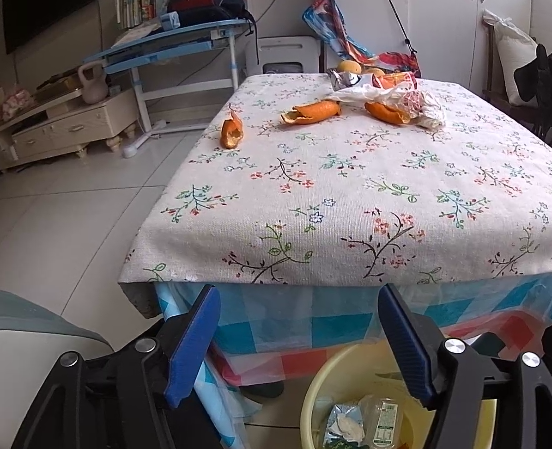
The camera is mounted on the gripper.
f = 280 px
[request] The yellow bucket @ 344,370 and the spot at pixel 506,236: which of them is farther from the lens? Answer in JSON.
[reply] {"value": "yellow bucket @ 344,370"}
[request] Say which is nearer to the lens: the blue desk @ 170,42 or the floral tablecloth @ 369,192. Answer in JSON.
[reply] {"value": "floral tablecloth"}
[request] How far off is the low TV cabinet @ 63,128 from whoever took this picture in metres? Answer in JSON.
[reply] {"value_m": 1.34}
